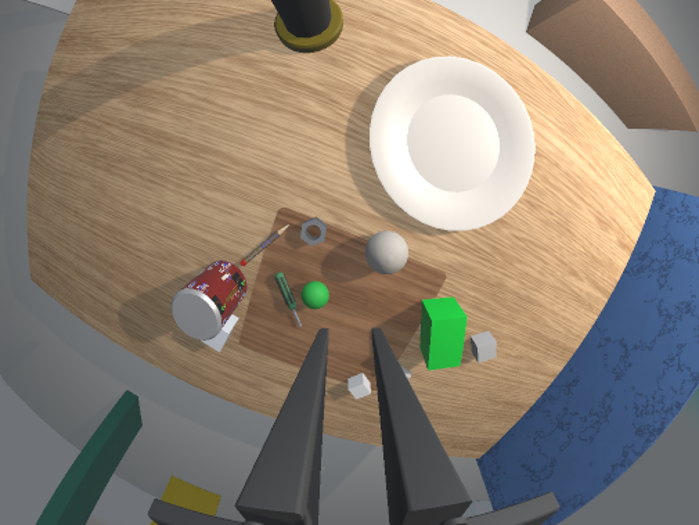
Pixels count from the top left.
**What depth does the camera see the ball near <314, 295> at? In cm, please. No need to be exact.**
Around 38 centimeters.

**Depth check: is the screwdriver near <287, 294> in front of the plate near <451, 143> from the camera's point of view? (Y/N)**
N.

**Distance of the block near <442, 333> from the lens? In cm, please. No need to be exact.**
Around 38 centimeters.

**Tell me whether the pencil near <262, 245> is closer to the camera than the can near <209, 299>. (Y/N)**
N.

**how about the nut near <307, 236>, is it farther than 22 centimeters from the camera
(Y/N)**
Y.

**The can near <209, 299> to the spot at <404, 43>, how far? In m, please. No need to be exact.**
Around 0.41 meters.

